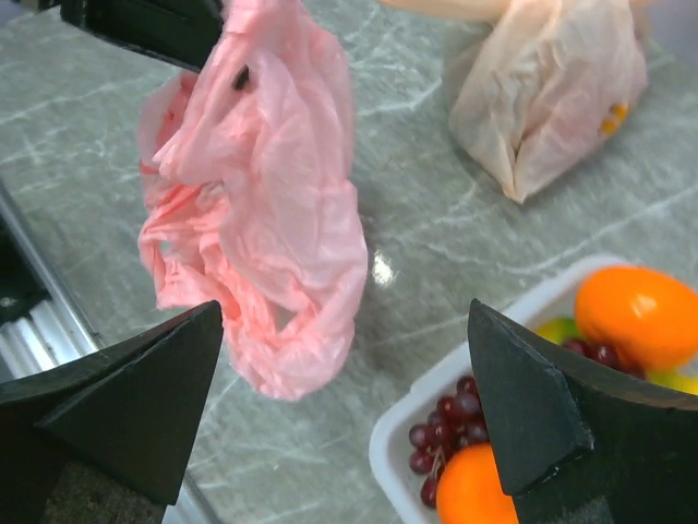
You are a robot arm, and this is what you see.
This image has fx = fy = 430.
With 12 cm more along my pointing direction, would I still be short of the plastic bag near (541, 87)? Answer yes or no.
yes
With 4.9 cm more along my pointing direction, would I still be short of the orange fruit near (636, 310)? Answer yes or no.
yes
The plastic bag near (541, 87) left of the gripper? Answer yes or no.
no
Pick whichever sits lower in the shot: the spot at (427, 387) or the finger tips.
the spot at (427, 387)
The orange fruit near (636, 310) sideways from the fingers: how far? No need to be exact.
right: 20 cm
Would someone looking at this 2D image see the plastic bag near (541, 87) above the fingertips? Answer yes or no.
yes
